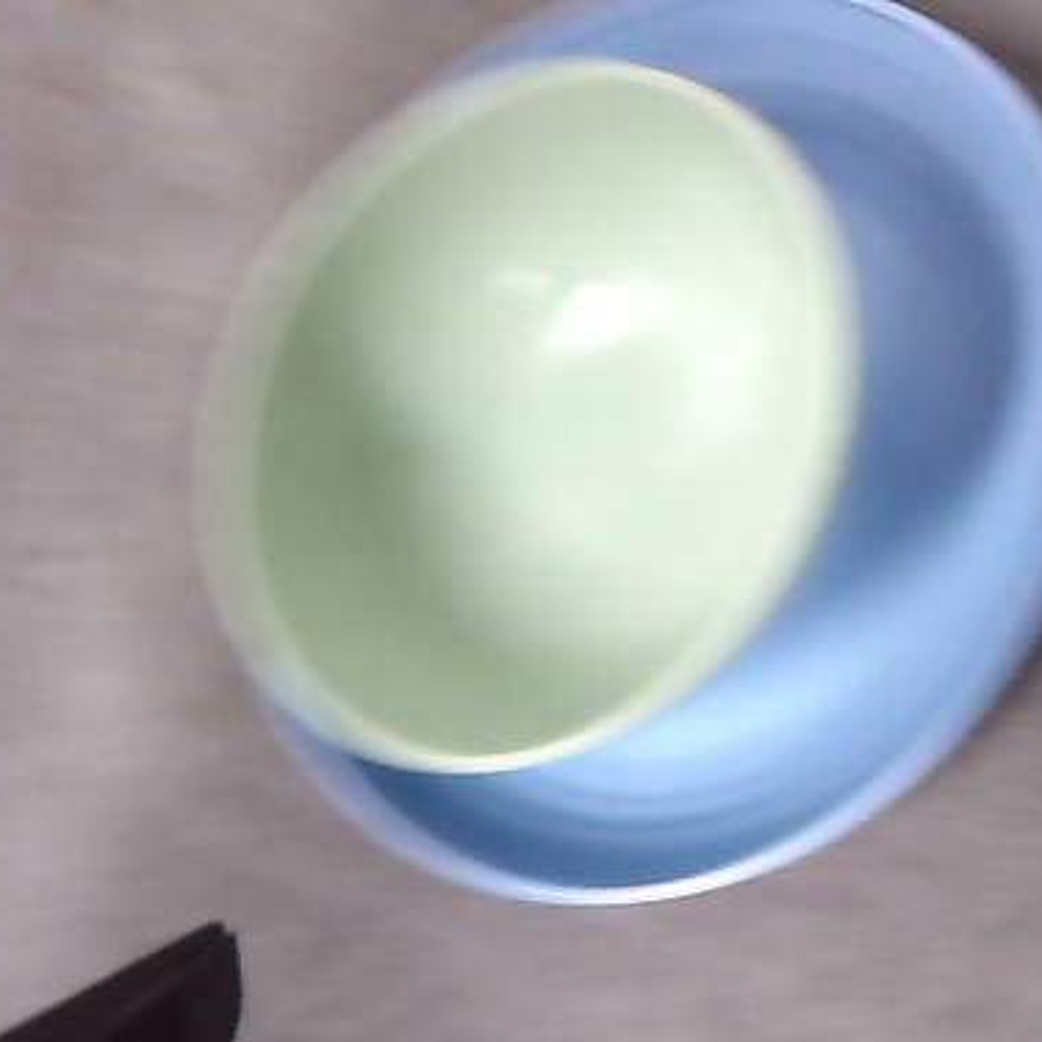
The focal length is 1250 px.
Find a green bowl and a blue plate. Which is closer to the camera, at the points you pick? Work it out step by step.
Green bowl: at (536, 381), depth ≈ 28.2 cm
Blue plate: at (924, 602), depth ≈ 25.6 cm
Compare the depths: 25.6 < 28.2
Answer: blue plate
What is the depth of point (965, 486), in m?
0.256
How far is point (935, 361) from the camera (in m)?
0.262
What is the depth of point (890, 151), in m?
0.266
